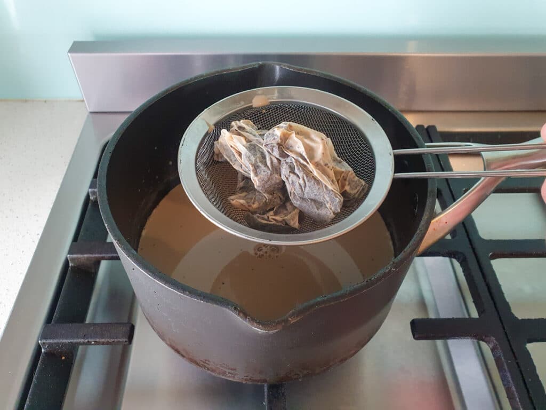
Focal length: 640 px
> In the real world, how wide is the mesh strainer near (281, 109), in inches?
3.4 in.
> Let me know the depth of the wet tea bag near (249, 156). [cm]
33.5 cm.
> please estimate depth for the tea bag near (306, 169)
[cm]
32.8 cm.
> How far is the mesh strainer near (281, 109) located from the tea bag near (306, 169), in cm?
5.8 cm.
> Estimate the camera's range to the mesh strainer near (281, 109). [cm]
37.0 cm.
